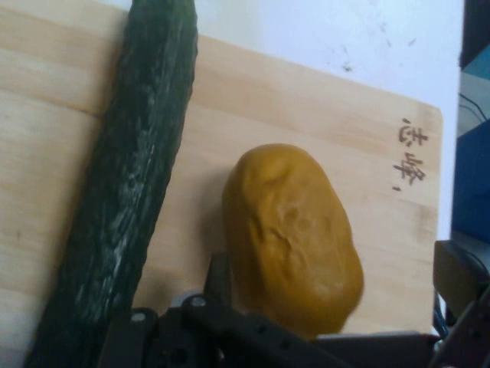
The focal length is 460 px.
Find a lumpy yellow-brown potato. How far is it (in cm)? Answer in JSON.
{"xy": [295, 233], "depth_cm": 20.1}
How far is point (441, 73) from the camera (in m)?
0.328
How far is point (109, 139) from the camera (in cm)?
21.3
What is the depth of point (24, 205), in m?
0.228
